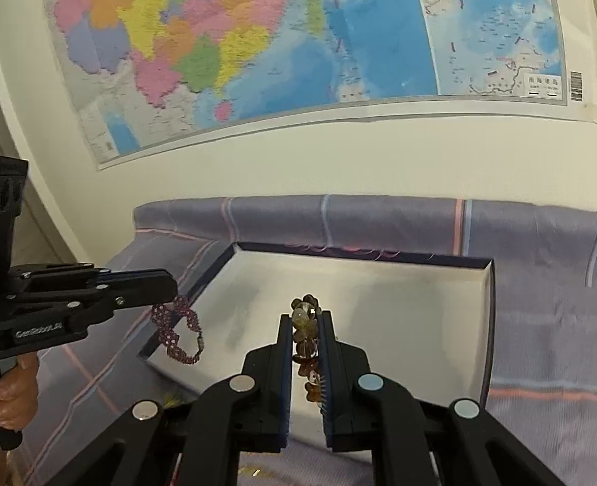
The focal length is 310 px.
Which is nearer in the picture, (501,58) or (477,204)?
(501,58)

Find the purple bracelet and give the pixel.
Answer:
(179, 332)

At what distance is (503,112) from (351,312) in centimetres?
24.3

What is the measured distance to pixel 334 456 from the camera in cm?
17.9

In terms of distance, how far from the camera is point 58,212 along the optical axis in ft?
3.73

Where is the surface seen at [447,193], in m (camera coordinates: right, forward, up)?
(0.164, 0.314, 0.055)

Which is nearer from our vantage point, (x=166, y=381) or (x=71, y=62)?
(x=166, y=381)

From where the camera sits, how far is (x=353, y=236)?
1.238 feet

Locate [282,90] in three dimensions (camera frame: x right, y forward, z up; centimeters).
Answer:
(-1.9, 33.4, 17.8)

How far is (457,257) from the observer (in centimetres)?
25.4

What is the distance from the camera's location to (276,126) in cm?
37.0

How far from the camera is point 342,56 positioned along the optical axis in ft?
0.90

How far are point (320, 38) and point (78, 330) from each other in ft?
1.06

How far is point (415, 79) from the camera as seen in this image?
0.26m

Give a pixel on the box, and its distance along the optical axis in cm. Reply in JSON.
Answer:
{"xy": [377, 296], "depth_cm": 28.4}

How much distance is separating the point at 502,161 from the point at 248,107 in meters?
0.31

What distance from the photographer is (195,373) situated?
0.891ft

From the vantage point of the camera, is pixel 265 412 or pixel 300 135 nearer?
pixel 265 412

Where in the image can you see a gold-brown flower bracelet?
(306, 342)

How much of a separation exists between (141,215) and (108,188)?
21.5cm
